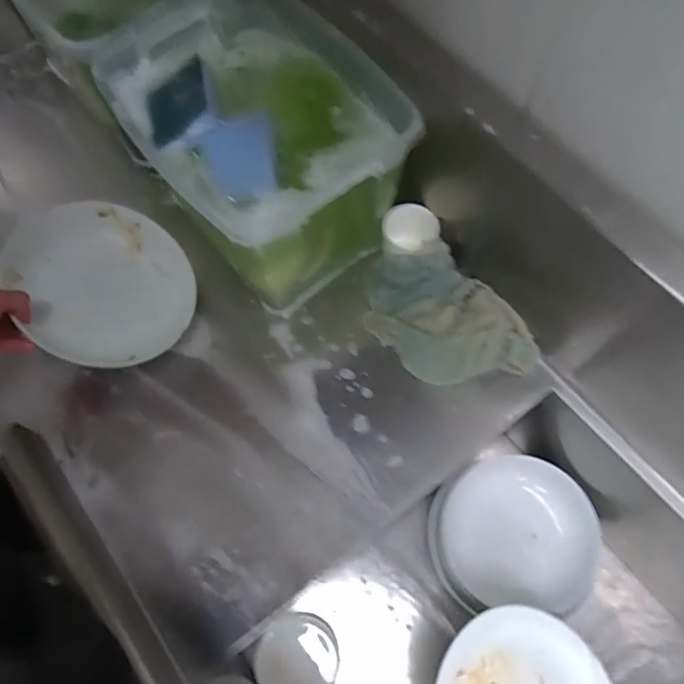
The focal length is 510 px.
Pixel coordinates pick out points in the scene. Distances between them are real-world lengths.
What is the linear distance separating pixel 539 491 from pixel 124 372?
22.84 inches

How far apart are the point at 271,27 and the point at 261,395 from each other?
18.29 inches

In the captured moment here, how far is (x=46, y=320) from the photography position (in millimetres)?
580

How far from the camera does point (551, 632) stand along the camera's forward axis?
1.804 ft

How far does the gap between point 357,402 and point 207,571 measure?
253 millimetres

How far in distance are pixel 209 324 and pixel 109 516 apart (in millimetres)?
260

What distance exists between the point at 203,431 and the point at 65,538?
18.1cm

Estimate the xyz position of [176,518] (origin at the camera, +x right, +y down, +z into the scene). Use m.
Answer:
(-0.187, 0.201, 0.556)

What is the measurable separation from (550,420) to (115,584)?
63.6cm

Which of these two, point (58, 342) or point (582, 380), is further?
point (582, 380)

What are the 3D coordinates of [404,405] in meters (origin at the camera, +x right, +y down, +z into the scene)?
(0.075, 0.079, 0.614)

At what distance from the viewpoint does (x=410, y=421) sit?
60.4cm

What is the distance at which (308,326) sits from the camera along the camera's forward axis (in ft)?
2.163

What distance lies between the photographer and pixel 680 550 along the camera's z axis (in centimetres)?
70.8

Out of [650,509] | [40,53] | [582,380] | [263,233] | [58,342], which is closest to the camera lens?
[263,233]

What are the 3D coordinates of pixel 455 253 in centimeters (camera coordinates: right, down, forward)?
(14.7, -11.2, 67.3)

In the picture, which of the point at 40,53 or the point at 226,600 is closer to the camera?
the point at 226,600

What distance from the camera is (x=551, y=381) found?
0.617 m

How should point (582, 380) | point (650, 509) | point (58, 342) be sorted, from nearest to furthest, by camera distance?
point (58, 342), point (582, 380), point (650, 509)

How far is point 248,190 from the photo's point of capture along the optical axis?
0.537m

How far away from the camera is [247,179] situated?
1.782 ft

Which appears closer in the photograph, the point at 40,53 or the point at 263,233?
the point at 263,233

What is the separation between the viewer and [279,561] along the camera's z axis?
1.744 feet
